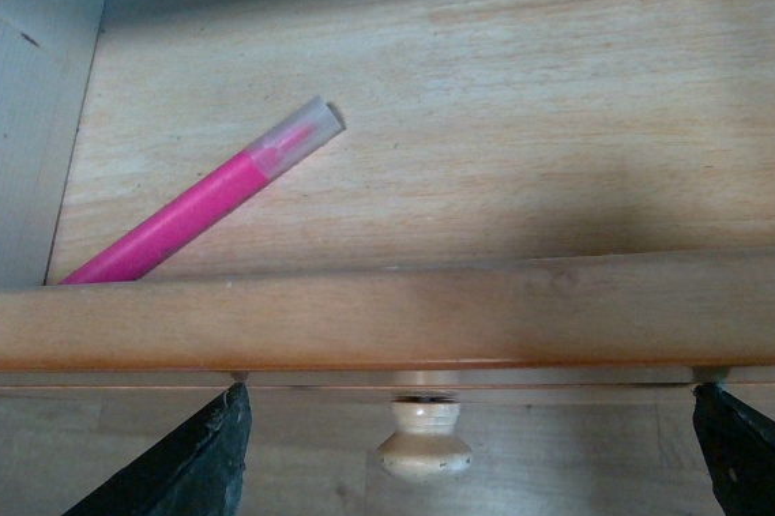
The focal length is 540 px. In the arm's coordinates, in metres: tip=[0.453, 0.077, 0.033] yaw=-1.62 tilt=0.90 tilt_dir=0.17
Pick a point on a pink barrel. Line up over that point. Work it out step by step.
Pink barrel: pixel (158, 230)
Spot straight below the gripper: (460, 396)
Gap right in the image ≈ -0.127 m
Gap up in the image ≈ 0.071 m
Image right, in the arm's axes = (cos(yaw), sin(yaw)) = (cos(-1.62), sin(-1.62)) = (-0.049, -0.999)
Image up, in the arm's axes = (-sin(yaw), cos(yaw)) = (0.999, -0.049)
Move = gap right × image right + gap up × image up = -0.127 × (-0.049, -0.999) + 0.071 × (0.999, -0.049) = (0.077, 0.123) m
Goal = tip + move = (0.453, 0.077) + (0.077, 0.123) = (0.530, 0.200) m
Length of the move = √(0.077² + 0.123²) = 0.145 m
Lined up before the move (within 0.02 m)? 0.145 ≥ 0.02, so no
